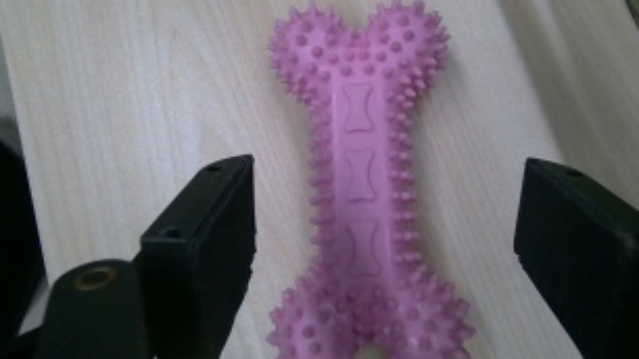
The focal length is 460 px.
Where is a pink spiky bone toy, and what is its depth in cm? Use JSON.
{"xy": [368, 297], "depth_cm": 12.7}
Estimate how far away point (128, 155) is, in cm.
16.9
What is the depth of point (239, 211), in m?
0.088
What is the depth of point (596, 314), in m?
0.073
